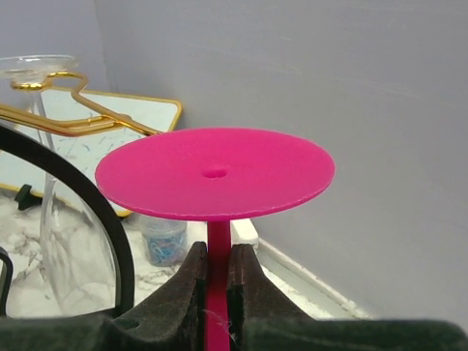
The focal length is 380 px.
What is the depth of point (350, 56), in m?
0.351
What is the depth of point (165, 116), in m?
0.604
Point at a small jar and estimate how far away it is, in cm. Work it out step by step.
Location: (164, 235)
Edges: (143, 240), (186, 240)
Apparent span = 186 − 143 = 43 px
True span ≈ 5.3 cm
Depth = focal length × true span ÷ apparent span = 380 × 5.3 ÷ 43 = 46.8 cm
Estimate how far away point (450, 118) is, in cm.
30.0
